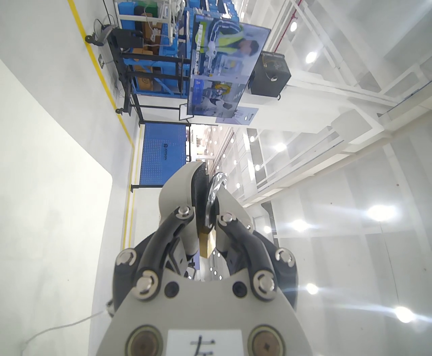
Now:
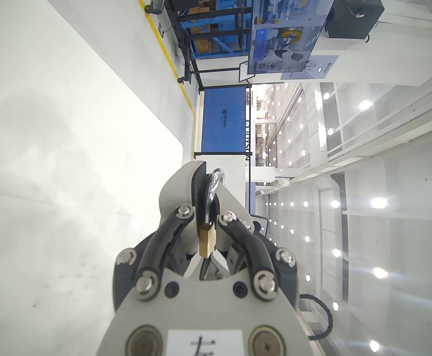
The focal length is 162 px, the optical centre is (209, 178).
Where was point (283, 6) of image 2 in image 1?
[216, 64]
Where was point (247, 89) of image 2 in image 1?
[187, 128]
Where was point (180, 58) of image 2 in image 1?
[120, 91]
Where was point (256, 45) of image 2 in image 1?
[194, 92]
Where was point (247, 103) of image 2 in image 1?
[187, 140]
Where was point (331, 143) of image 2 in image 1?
[259, 177]
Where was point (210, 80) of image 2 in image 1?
[151, 115]
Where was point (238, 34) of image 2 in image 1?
[178, 79]
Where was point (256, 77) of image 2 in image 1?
[195, 117]
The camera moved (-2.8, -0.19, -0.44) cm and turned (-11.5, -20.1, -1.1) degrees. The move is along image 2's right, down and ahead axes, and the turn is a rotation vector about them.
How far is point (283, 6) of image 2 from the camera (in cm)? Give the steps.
Match in image 1: (216, 64)
Lens distortion: too large to triangulate
Estimated depth ≈ 148.4 cm
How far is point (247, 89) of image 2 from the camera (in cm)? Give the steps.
Match in image 1: (187, 128)
Lens distortion: small
Corrected for the turn = (187, 128) rotated by (11.5, 20.1, 1.1) degrees = (247, 88)
Disparity in y = 88 - 89 = -1 px, too small to triangulate
Estimated depth ≈ 341.0 cm
